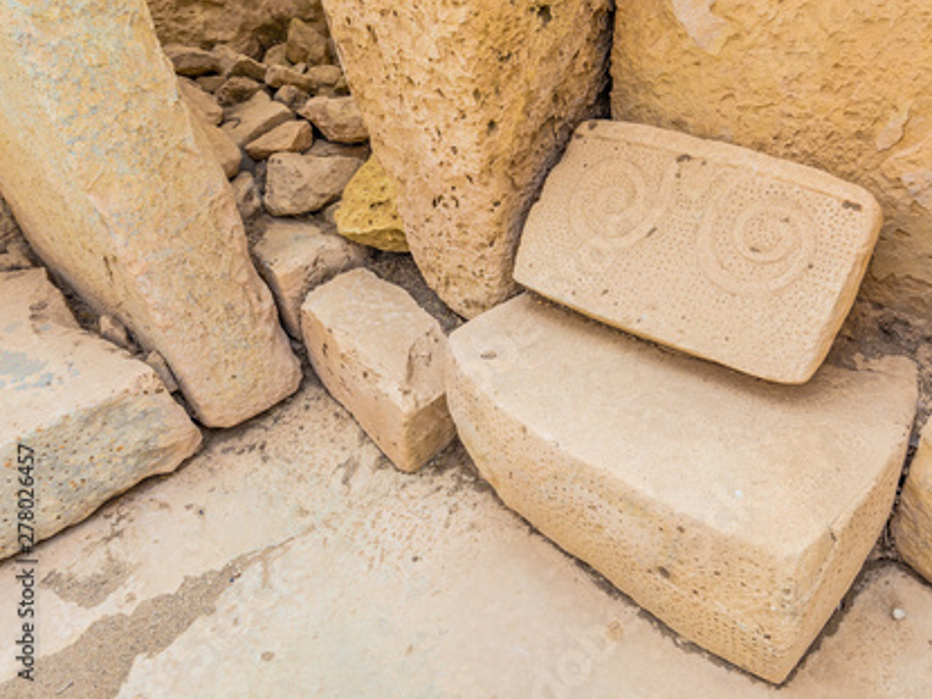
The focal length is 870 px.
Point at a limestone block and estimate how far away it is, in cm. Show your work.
Position in the image: (686, 473)
Edge pixels: (448, 374), (870, 549)
Apparent span = sqrt((870 - 448)^2 + (549 - 374)^2) = 457 px
Actual span ≈ 84.1 cm
Distance = focal length * actual span / apparent span = 870 * 84.1 / 457 = 160.1 cm
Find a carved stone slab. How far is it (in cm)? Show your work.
Position in the image: (699, 248)
Edge pixels: (537, 207), (856, 284)
Apparent span = sqrt((856 - 537)^2 + (284 - 207)^2) = 328 px
Actual span ≈ 64.9 cm
Distance = focal length * actual span / apparent span = 870 * 64.9 / 328 = 172.1 cm
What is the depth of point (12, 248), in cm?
221.5
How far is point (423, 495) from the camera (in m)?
2.018
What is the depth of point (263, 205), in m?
2.295
